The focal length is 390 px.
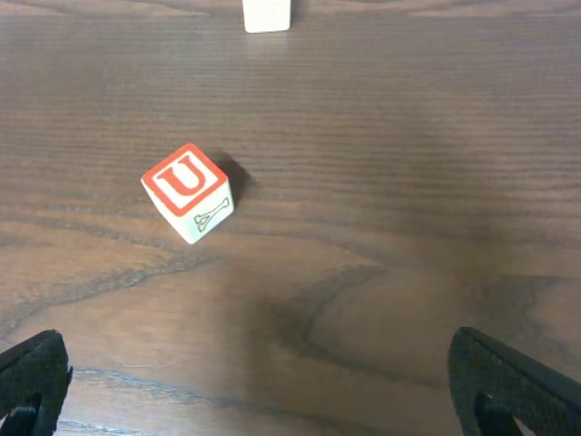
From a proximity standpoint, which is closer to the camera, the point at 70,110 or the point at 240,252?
the point at 240,252

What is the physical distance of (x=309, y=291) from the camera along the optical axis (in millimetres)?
184

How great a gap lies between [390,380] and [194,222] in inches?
4.28

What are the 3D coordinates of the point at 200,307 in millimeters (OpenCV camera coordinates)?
(-42, 41, 179)

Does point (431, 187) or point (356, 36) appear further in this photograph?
point (356, 36)

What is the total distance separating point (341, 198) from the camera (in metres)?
0.21

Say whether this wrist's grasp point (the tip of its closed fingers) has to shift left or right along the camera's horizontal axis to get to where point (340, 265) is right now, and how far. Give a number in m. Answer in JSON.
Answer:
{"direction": "right", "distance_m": 0.033}

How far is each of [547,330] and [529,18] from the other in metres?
0.20

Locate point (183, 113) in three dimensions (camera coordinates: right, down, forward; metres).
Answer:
(-0.064, -0.063, 0.230)

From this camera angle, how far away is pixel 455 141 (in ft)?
0.74

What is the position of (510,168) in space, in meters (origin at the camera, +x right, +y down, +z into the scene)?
(0.114, -0.026, 0.217)

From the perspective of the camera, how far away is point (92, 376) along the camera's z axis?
0.538 feet

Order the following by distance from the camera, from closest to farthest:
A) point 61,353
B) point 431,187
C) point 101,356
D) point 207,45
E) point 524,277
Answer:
point 61,353
point 101,356
point 524,277
point 431,187
point 207,45

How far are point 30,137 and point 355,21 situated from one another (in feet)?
0.72

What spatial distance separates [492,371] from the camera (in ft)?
0.27

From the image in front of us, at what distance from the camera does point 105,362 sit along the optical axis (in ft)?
0.55

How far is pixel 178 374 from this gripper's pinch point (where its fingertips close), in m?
0.09

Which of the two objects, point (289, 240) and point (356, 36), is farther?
point (356, 36)

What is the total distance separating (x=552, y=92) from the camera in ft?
0.79

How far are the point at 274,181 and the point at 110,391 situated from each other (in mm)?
126

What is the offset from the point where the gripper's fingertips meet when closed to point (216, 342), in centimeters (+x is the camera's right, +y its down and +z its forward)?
(-2.4, 2.1, 7.8)

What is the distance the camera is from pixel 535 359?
6.88 inches

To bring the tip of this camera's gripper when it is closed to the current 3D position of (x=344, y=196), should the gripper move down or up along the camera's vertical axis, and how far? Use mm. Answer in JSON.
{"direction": "up", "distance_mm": 45}

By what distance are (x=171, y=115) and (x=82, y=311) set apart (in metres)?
0.12

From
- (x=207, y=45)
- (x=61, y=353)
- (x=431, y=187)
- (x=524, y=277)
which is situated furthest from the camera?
(x=207, y=45)

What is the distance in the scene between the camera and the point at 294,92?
23.8 centimetres

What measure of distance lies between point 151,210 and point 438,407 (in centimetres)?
15.9
